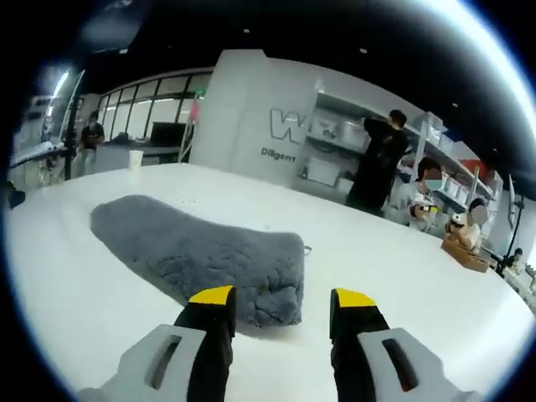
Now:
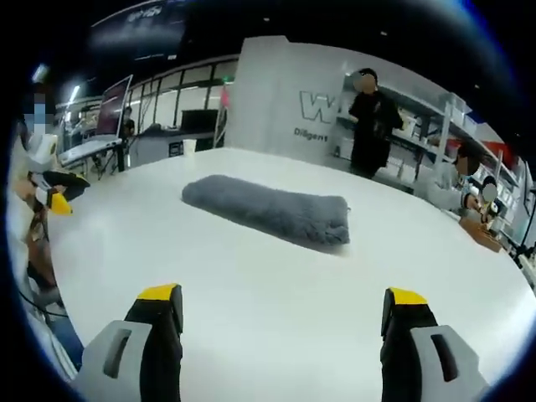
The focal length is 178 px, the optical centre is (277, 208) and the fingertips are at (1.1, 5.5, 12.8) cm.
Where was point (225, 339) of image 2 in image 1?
out of view
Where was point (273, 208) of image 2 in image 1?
[179, 253]
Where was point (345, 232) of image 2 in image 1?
[291, 307]
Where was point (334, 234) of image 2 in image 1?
[270, 310]
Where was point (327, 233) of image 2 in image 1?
[257, 307]
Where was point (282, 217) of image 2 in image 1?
[185, 271]
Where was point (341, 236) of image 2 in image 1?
[282, 315]
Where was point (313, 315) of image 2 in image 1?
out of view
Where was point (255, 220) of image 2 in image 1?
[151, 271]
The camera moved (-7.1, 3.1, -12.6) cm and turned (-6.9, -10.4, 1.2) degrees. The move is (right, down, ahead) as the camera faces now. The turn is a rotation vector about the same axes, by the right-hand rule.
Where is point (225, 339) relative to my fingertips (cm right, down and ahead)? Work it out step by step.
Same point in image 1: out of view, so can't triangulate
Depth: about 13.4 cm
Right of the camera: about -5.1 cm
Down from the camera: about 12.9 cm
From the fingertips = (right, down, depth) - fingertips = (-5.1, 12.9, 13.4) - (1.1, 5.5, 12.8) = (-6.2, 7.4, 0.6) cm
Between the fingers? no
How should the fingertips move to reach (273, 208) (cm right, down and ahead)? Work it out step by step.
Same point in image 1: (179, 253)
Lens distortion: too large to triangulate
Depth: about 34.2 cm
Right of the camera: about -0.9 cm
Down from the camera: about -0.1 cm
From the fingertips = (right, down, depth) - fingertips = (-0.9, -0.1, 34.2) - (1.1, 5.5, 12.8) = (-2.0, -5.6, 21.4) cm
Between the fingers? no
